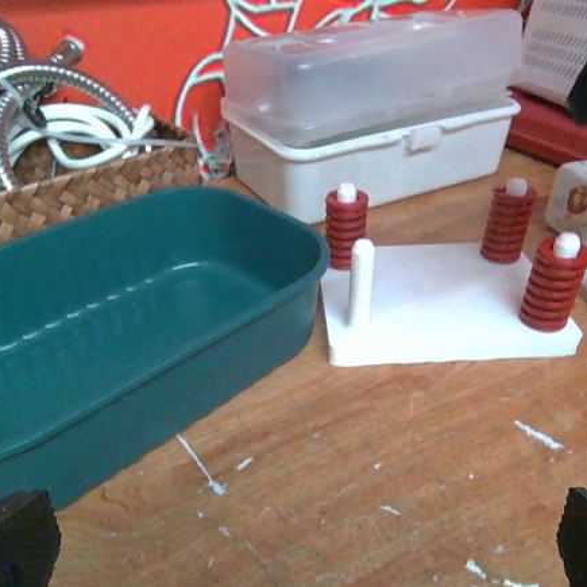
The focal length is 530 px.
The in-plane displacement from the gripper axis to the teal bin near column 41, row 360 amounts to 0.168 metres left and 0.088 metres down.
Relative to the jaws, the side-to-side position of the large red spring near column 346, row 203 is 0.025 metres right.
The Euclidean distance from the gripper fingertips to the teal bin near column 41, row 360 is 0.286 metres.
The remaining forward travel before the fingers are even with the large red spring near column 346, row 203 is 0.290 metres.
